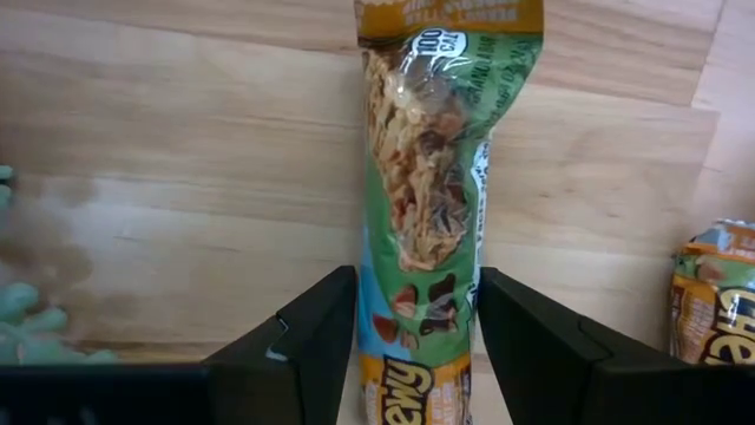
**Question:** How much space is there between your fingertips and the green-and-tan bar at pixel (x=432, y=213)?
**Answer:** Something like 35 millimeters.

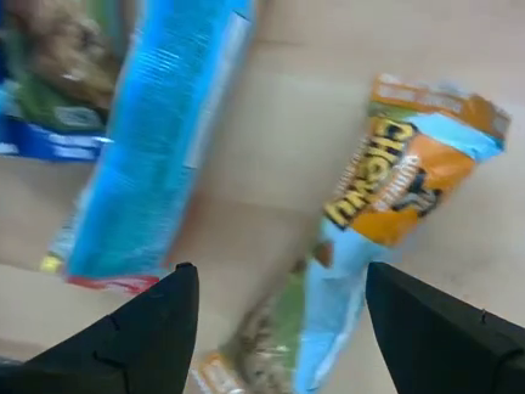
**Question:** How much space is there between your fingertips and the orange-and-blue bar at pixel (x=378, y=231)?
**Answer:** Something like 27 millimeters.

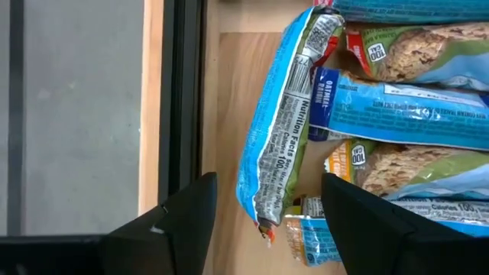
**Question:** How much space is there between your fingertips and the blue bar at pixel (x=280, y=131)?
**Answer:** Something like 29 millimeters.

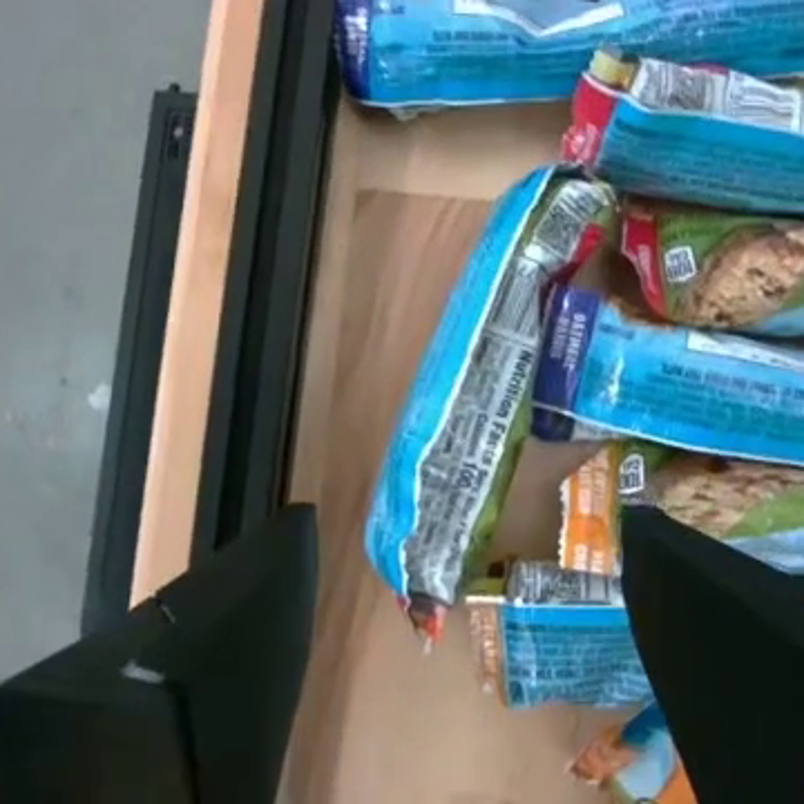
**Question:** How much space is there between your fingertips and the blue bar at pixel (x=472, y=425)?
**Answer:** Something like 67 millimeters.

